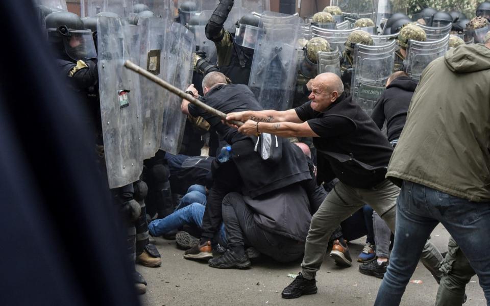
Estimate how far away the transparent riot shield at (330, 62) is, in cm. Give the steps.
Endpoints: (337, 48), (337, 75)
Physical size ≈ 26.9 cm
Apparent size = 75 - 48 = 27 px
Focal length ≈ 650 px
Distance = focal length * physical size / apparent size = 650 * 26.9 / 27 = 647.6 cm
